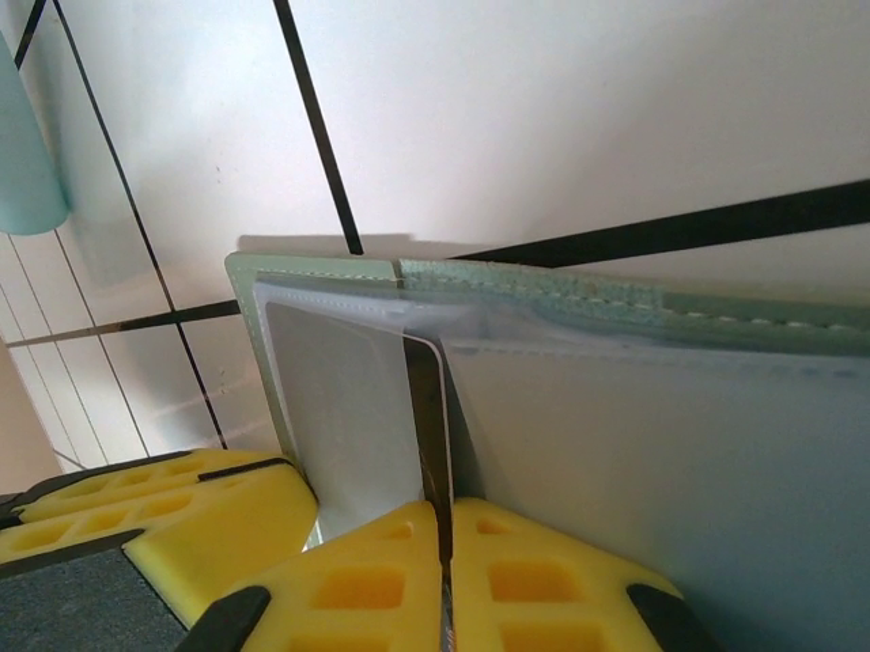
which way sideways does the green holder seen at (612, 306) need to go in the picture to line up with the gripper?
Left.

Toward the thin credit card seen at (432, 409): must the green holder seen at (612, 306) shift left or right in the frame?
Left.

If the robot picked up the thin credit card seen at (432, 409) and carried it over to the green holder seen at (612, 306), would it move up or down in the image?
Up.

